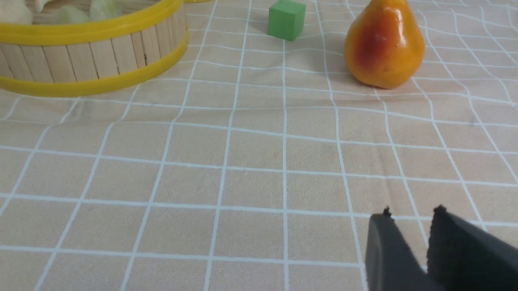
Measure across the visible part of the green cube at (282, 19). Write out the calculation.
Actual size ≈ 4.3 cm
Endpoints: (269, 18), (303, 22)
Size in pixels = √((303 − 269)² + (22 − 18)²) = 34 px
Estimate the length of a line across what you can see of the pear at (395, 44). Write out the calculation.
Actual size ≈ 7.7 cm
Endpoints: (344, 44), (424, 44)
Size in pixels = 424 − 344 = 80 px
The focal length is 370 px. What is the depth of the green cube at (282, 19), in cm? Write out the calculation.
Distance = focal length × actual size / size in pixels = 370 × 4.3 / 34 = 46.8 cm
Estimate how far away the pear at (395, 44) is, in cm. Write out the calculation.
Distance = focal length × actual size / size in pixels = 370 × 7.7 / 80 = 35.6 cm
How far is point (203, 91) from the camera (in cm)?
37.0
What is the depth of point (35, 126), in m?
0.32
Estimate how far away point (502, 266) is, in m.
0.08
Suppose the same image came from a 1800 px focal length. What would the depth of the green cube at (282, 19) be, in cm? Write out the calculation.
Distance = focal length × actual size / size in pixels = 1800 × 4.3 / 34 = 227.6 cm
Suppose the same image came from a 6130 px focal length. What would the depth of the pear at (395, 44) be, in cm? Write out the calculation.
Distance = focal length × actual size / size in pixels = 6130 × 7.7 / 80 = 590.0 cm
